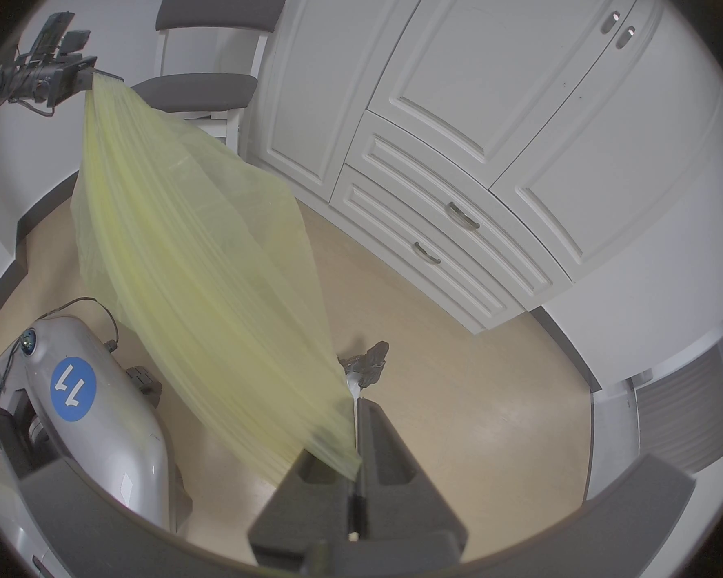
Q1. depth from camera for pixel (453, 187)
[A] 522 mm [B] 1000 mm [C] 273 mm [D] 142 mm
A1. [A]

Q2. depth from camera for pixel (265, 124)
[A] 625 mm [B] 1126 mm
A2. [A]

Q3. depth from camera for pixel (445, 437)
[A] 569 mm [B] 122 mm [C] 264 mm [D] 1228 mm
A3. [A]

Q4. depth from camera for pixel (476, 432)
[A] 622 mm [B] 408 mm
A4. [A]

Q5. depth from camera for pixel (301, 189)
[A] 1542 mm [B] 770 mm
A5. [B]

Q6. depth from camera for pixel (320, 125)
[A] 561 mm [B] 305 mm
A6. [A]

